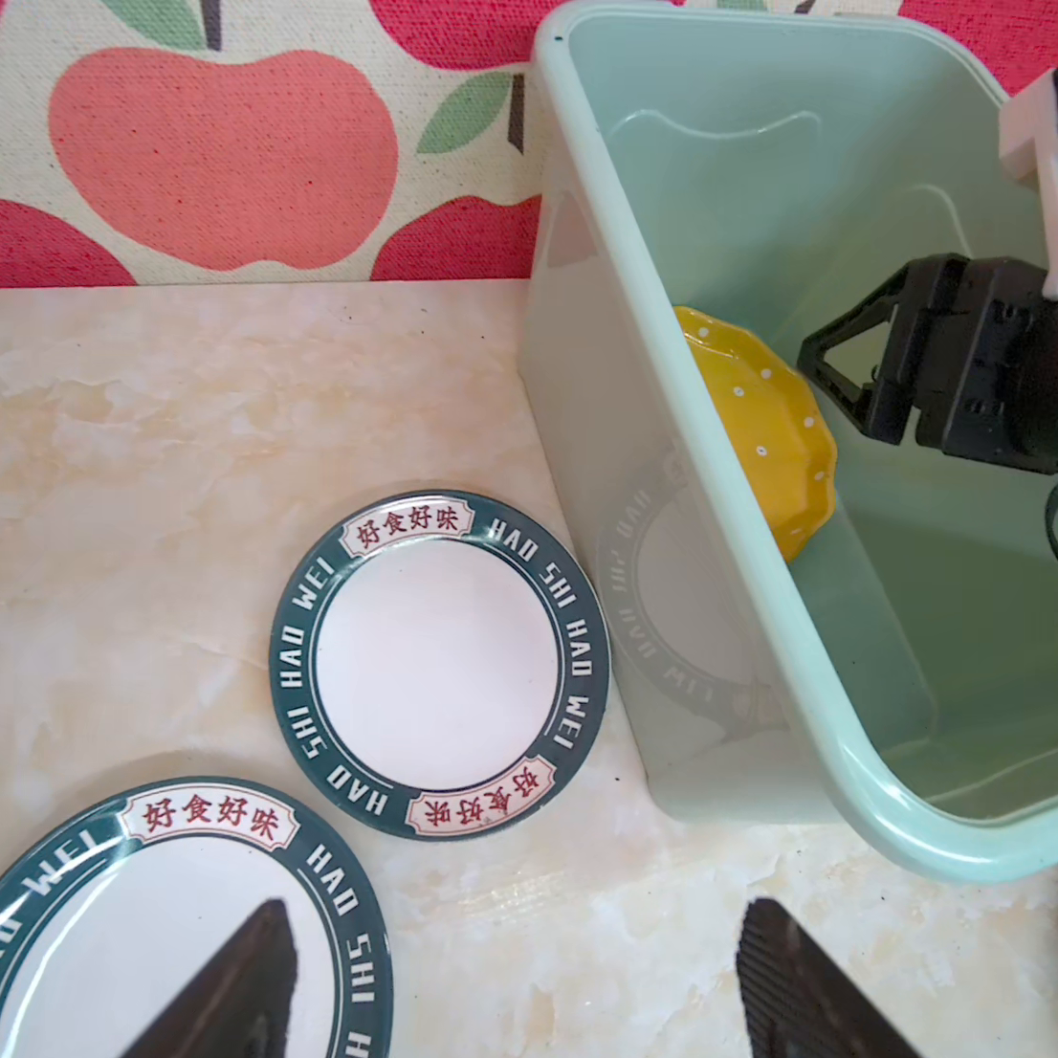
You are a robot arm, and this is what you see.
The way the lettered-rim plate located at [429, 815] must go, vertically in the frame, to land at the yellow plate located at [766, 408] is up.
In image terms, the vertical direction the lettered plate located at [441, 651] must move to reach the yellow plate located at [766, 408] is up.
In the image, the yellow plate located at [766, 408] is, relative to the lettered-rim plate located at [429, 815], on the right.
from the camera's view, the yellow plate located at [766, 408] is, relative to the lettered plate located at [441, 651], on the right.
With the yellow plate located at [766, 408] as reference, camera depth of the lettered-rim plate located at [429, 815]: closer.
